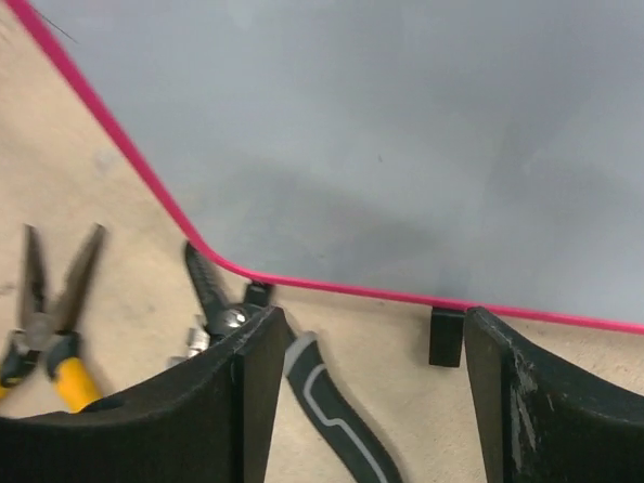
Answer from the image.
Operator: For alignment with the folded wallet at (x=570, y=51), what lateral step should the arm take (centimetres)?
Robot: Not visible
Operator: Locate the whiteboard and estimate the distance from the camera (centimetres).
Robot: (x=454, y=130), 11.4 centimetres
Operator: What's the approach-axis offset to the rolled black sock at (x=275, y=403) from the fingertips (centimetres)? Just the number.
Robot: Not in this picture
